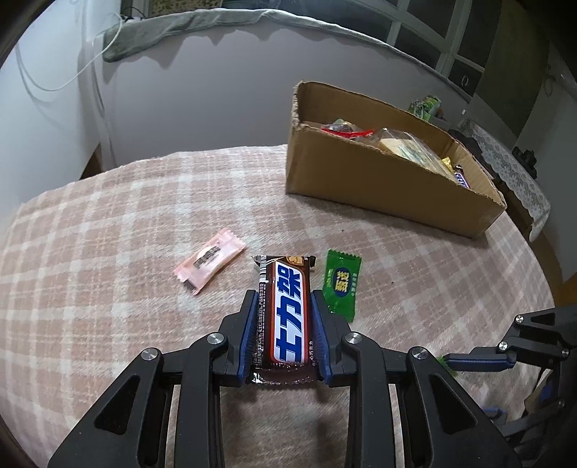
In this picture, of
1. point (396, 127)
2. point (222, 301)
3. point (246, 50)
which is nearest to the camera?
point (222, 301)

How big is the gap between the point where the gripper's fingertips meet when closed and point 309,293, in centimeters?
2.1

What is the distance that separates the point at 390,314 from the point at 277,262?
3.48 inches

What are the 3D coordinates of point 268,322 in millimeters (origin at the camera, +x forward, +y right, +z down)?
(102, -8, 40)

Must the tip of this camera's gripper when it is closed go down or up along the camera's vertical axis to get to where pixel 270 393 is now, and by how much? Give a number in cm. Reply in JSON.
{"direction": "down", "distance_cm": 4.7}

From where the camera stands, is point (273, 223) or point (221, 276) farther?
point (273, 223)

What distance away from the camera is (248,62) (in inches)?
17.10

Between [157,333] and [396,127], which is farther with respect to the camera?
[396,127]

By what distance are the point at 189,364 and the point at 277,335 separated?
0.045 meters

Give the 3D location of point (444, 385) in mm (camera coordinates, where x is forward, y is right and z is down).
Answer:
(47, 53, 48)

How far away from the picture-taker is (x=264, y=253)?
0.149 m

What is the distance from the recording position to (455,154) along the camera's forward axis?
0.825 ft

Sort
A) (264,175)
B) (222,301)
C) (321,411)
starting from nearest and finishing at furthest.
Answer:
(321,411)
(222,301)
(264,175)

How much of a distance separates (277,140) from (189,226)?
60.6 cm

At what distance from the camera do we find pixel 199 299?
123 millimetres

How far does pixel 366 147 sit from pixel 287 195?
78 mm

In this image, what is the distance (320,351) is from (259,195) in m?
0.134

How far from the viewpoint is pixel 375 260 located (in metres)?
0.161

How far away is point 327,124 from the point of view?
27.8 cm

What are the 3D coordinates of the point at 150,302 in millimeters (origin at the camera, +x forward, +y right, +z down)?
(114, -82, 39)

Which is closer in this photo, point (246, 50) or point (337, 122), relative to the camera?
point (337, 122)

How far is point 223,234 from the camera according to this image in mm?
150

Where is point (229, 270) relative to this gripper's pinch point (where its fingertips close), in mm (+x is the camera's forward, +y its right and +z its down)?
(7, -35, -15)

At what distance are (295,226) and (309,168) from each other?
0.046 m

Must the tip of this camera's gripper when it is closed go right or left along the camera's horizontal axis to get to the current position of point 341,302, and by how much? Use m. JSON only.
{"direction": "right", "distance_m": 0.035}

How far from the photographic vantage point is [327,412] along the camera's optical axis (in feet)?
0.304

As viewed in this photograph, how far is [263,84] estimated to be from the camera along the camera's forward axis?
1.649 ft
